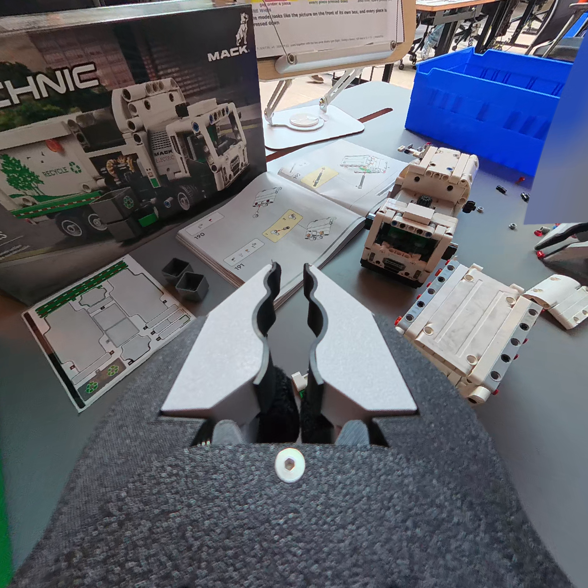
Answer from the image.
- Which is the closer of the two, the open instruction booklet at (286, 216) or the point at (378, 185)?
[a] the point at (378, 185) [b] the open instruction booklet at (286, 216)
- b
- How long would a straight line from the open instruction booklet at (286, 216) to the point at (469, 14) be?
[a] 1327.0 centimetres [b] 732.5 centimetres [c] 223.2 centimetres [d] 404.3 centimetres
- d
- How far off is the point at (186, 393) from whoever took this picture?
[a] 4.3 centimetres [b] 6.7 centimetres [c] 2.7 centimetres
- b
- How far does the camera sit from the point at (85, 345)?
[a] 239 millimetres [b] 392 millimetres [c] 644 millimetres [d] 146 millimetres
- a
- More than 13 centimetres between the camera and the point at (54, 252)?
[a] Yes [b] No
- a
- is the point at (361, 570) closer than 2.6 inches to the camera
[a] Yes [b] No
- a
